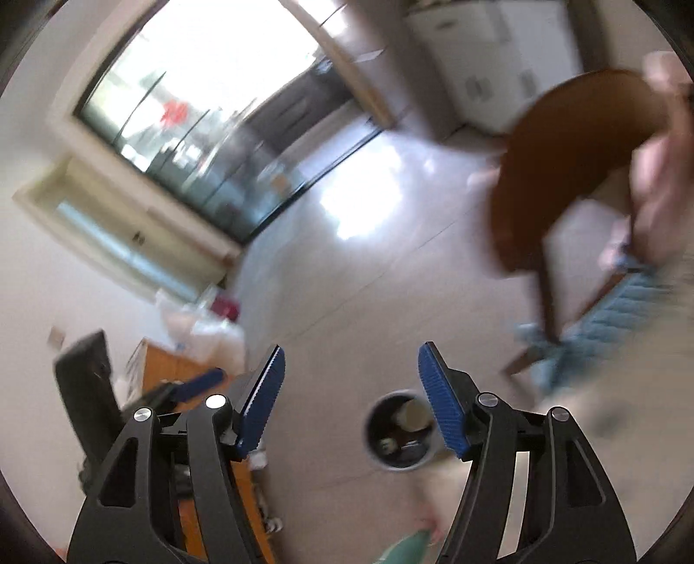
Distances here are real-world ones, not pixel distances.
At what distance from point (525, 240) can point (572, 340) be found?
354 mm

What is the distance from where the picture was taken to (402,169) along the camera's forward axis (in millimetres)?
1617

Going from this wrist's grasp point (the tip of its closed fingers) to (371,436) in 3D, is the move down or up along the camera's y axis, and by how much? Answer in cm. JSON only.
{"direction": "down", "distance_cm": 43.3}

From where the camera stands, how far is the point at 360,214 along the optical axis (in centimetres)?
160.8

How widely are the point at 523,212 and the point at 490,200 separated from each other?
1.34 inches

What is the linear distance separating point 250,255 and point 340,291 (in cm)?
126.3

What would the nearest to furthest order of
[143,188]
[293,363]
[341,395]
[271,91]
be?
[341,395]
[293,363]
[143,188]
[271,91]

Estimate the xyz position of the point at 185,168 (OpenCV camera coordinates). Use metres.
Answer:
(-1.500, -1.049, 1.902)

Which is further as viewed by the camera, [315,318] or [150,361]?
[315,318]

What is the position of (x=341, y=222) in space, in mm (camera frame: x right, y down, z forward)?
(-59, -397, 1688)

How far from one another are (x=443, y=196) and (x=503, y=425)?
140.1 cm

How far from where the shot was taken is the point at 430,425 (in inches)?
26.06

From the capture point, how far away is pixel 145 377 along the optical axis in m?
0.795

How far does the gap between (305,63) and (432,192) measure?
208.9cm

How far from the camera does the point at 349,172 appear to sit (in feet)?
6.523

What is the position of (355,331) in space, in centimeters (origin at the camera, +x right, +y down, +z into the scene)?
(2.0, 21.5, 119.1)

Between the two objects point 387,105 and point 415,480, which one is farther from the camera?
point 387,105

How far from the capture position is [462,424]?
7.6cm

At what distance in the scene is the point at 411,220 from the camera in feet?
4.407

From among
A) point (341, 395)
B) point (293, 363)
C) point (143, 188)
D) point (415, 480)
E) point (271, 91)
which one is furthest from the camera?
point (271, 91)

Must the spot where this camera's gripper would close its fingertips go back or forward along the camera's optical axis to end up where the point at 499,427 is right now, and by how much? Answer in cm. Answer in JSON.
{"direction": "back", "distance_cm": 6.2}

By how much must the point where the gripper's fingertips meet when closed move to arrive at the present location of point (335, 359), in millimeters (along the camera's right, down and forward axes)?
(-68, 302, 1039)

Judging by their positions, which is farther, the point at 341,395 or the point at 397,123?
the point at 397,123

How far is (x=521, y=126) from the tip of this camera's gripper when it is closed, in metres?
0.279

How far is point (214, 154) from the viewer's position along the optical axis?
1952mm

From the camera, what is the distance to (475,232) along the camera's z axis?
1.082m

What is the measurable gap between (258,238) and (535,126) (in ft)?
7.946
